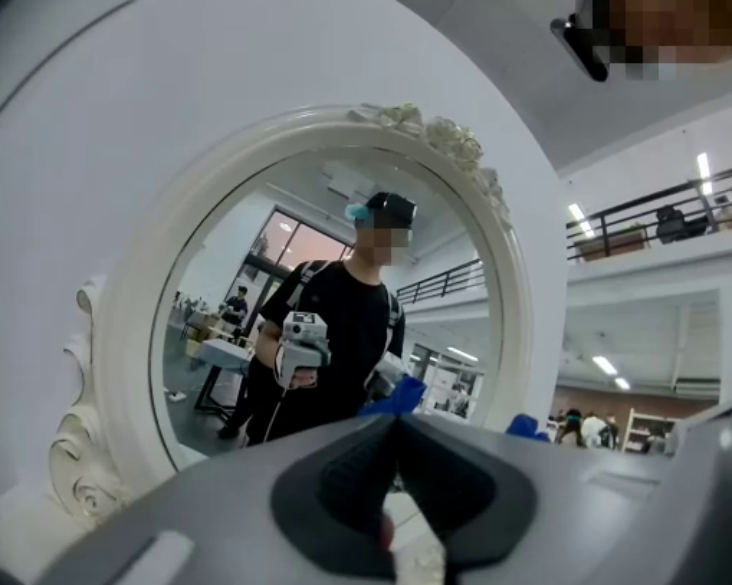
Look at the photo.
Report the depth value at point (564, 253). In centimetres, please. Leave out the unit. 49.2
Report the depth value at point (544, 217). In centimetres, please. Leave out the unit. 46.6
Report the depth value at point (475, 154). In centimetres, please. Leave out the unit. 28.4
Report the depth value at point (315, 475). In centimetres, please. Leave out the unit. 5.4
Report the depth value at point (540, 124). In centimetres, please. Leave out the unit. 258.1
Report the depth value at point (540, 130). In centimetres, please. Leave out the unit. 265.1
How far apart, point to point, are point (564, 253) and point (315, 475), in centimetres? Leave out the unit. 76.7
